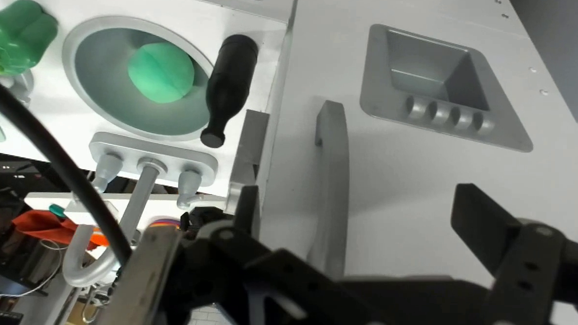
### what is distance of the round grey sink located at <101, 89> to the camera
0.389 metres.

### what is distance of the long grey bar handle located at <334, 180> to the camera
0.189 metres.

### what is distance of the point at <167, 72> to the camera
0.369 metres.

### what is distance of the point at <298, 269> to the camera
0.091 metres.

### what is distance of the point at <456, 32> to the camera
0.364 metres.

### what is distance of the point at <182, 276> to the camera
0.108 metres.

